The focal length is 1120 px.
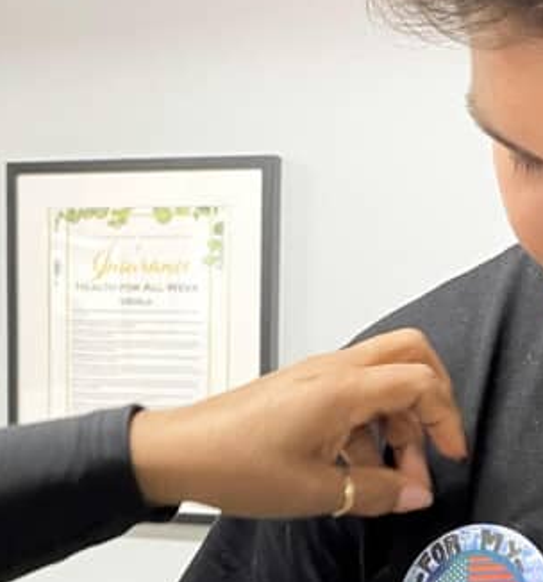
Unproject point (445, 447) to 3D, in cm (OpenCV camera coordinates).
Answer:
(11, 10, 74)

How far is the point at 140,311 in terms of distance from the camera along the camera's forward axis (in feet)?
5.03

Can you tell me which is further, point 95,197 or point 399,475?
point 95,197

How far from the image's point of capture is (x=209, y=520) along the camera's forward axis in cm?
151

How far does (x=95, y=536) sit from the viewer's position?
59cm

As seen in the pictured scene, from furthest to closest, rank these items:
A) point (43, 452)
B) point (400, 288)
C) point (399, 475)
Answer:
point (400, 288)
point (399, 475)
point (43, 452)

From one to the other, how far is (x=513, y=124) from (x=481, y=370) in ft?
0.72

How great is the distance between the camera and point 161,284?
152 cm

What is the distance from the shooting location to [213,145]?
152 cm

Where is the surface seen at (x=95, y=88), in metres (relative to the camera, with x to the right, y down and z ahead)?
(-0.24, -0.28, 1.57)

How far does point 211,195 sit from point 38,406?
391 mm

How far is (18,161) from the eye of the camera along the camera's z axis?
1.59 meters

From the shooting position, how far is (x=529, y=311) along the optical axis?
2.62 feet

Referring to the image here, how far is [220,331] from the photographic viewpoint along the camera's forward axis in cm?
151

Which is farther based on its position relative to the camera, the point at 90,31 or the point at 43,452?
the point at 90,31

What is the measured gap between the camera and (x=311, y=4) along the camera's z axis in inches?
58.2

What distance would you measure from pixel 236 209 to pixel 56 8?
39 centimetres

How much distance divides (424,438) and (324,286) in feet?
2.45

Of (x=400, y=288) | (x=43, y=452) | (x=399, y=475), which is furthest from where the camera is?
(x=400, y=288)

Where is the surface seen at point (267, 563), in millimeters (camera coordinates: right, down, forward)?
(-3, 197, 799)

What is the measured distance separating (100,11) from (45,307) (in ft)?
1.35

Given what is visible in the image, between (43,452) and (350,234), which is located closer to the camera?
(43,452)

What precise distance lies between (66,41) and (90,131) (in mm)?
127
